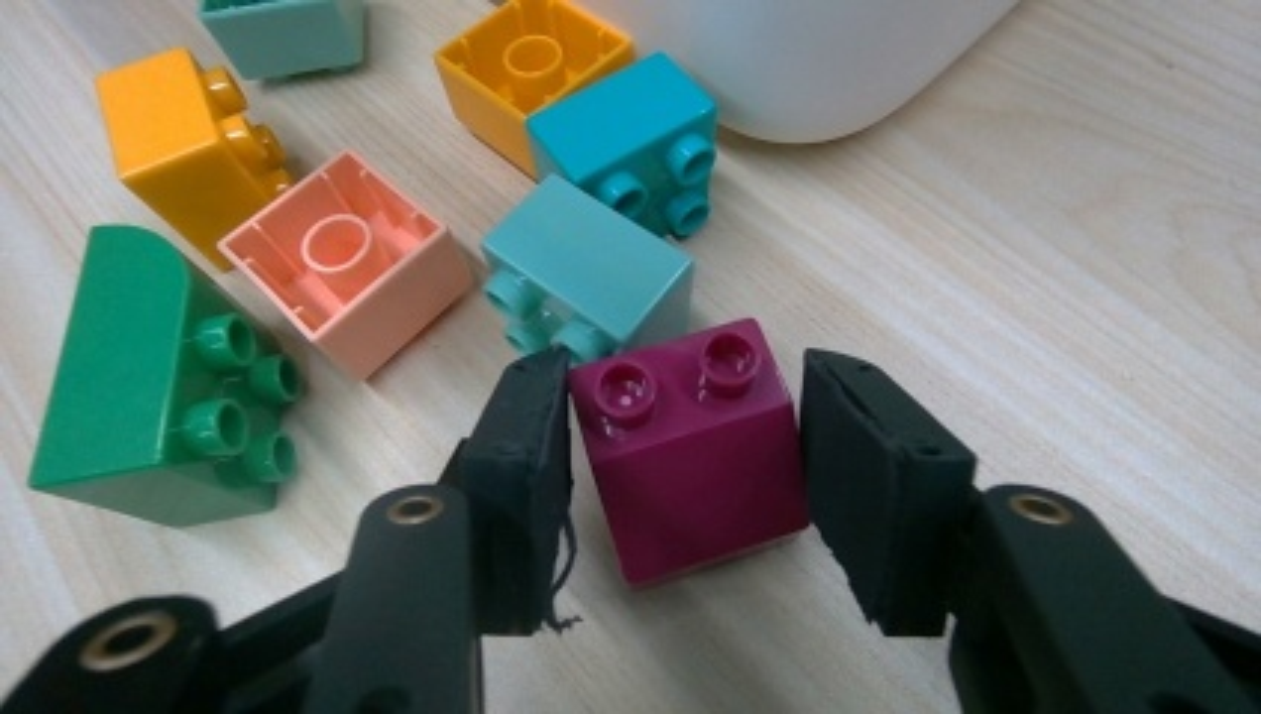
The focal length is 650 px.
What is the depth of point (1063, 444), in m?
0.12
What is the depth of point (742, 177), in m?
0.15
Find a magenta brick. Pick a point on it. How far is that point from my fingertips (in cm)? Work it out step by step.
Where the fingertips would meet: at (680, 393), depth: about 11.2 cm
Magenta brick: at (679, 403), depth: about 8.5 cm
Ahead = object depth - fingertip depth = 8.5 - 11.2 = -2.7 cm
Right of the fingertips: about -0.2 cm
Down from the fingertips: about 0.0 cm
Distance = sqrt(ahead^2 + right^2 + down^2) = sqrt((-2.7)^2 + (-0.2)^2 + 0.0^2) = 2.7 cm
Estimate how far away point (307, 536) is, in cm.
11.9
